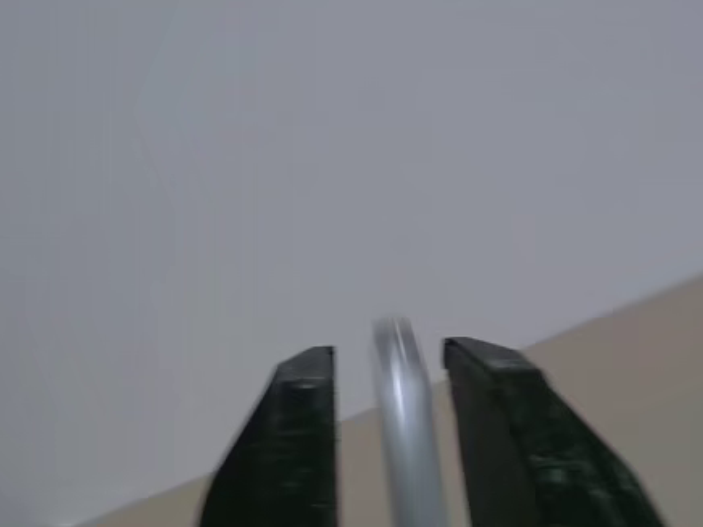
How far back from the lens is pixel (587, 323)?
57.8 centimetres.
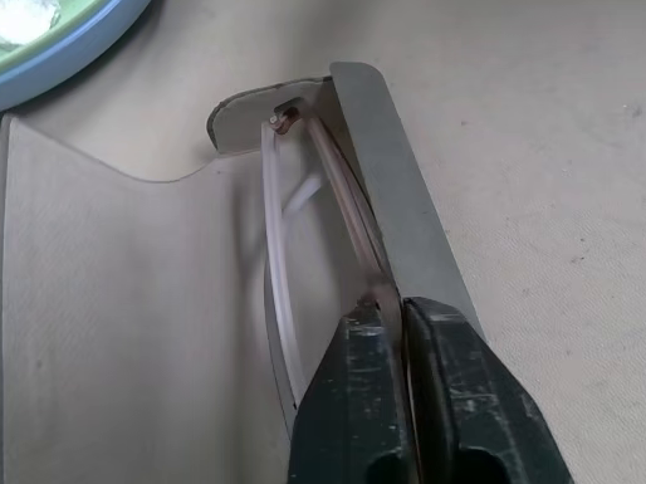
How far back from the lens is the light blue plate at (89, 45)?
18.4 centimetres.
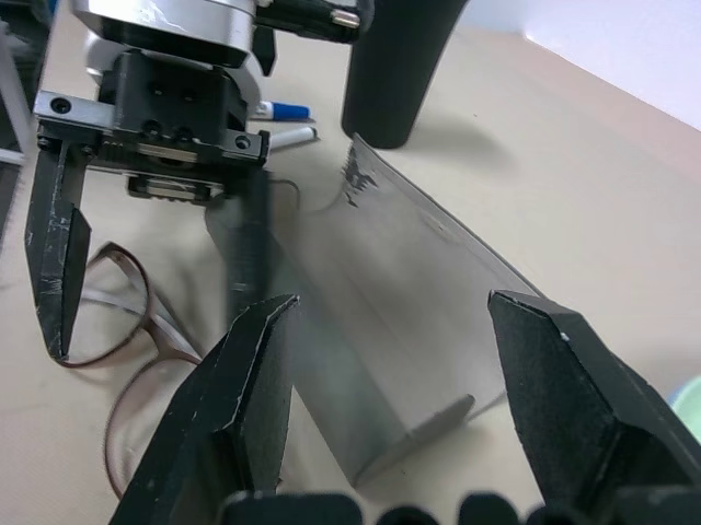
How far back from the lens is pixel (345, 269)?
23.0 centimetres.
